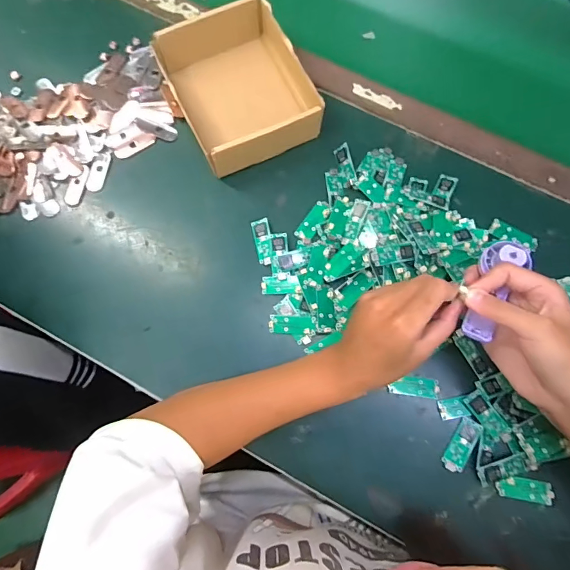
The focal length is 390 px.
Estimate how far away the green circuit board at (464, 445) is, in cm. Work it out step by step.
Edges: (474, 421), (449, 471)
True span ≈ 5.4 cm
Span in the image = √((474 - 449)² + (471 - 421)²) = 56 px
Depth = focal length · true span / span in the image = 390 · 5.4 / 56 = 37.6 cm
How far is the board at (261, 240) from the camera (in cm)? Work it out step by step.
Edges: (258, 219), (268, 264)
True span ≈ 5.0 cm
Span in the image = √((268 - 258)² + (264 - 219)²) = 46 px
Depth = focal length · true span / span in the image = 390 · 5.0 / 46 = 42.4 cm
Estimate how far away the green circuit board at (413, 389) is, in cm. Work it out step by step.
Edges: (388, 385), (439, 392)
True span ≈ 5.2 cm
Span in the image = √((439 - 388)² + (392 - 385)²) = 51 px
Depth = focal length · true span / span in the image = 390 · 5.2 / 51 = 39.8 cm
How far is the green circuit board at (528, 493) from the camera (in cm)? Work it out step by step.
Edges: (495, 483), (554, 495)
True span ≈ 5.7 cm
Span in the image = √((554 - 495)² + (495 - 483)²) = 60 px
Depth = focal length · true span / span in the image = 390 · 5.7 / 60 = 37.0 cm
